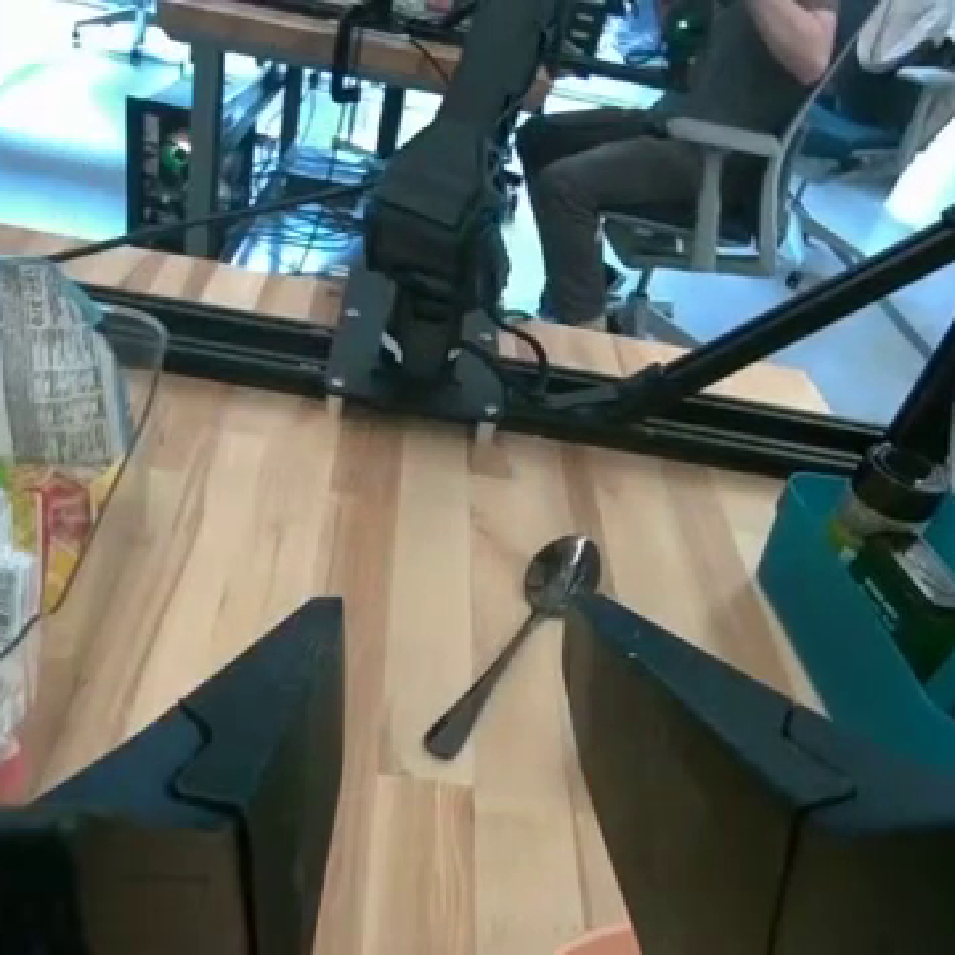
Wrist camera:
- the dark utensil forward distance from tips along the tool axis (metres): 0.344
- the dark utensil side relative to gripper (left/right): right
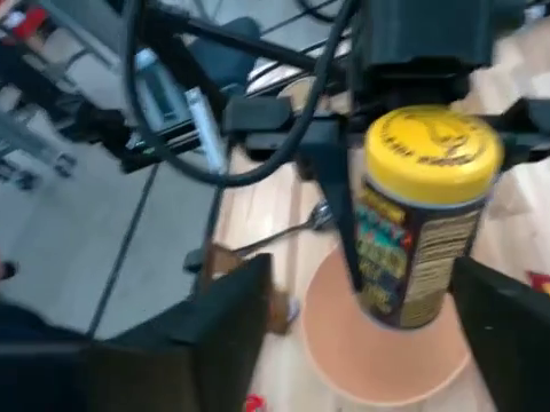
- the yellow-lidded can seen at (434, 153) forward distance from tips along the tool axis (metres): 0.028
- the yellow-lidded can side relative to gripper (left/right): right
